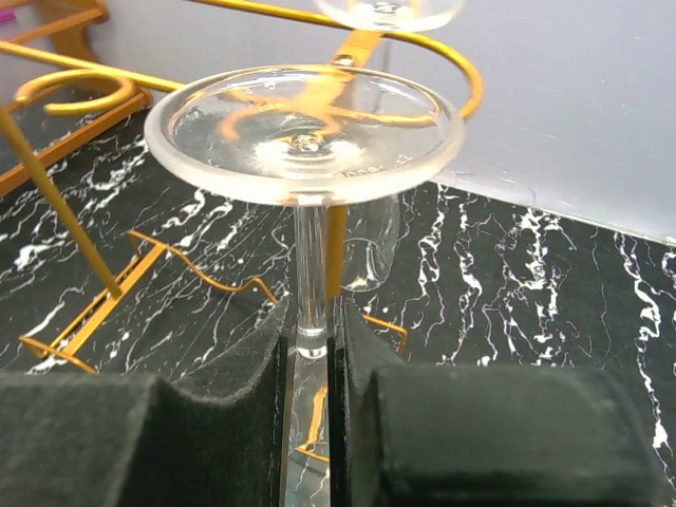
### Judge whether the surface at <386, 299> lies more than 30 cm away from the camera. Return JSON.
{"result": true}

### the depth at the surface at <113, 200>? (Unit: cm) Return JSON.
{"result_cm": 57.5}

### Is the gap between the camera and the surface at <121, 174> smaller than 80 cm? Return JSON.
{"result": true}

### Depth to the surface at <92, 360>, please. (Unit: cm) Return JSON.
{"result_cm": 42.1}

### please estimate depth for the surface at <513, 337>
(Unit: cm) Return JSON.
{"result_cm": 47.0}

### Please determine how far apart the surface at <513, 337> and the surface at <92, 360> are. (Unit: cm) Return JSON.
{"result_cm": 45.4}

